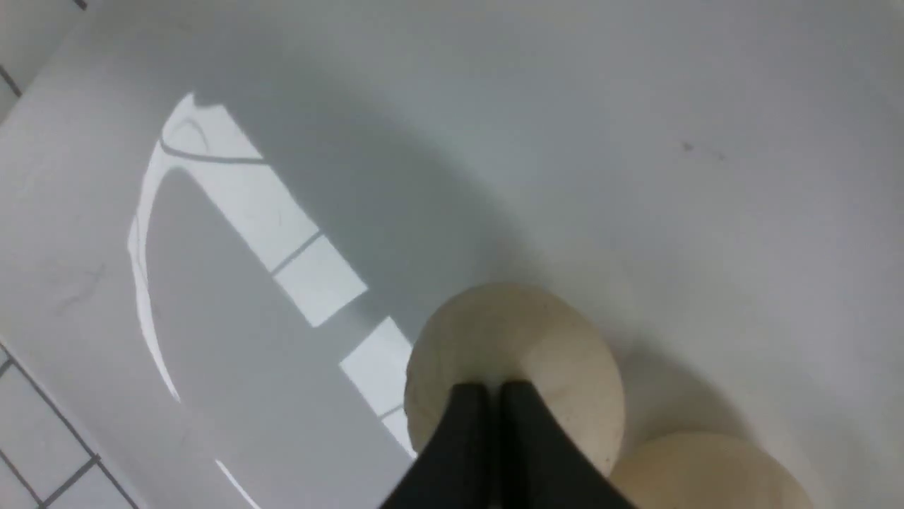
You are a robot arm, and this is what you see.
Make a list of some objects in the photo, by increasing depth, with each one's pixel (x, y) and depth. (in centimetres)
- beige round object: [491, 335], 11.9 cm
- beige round object: [691, 470], 14.2 cm

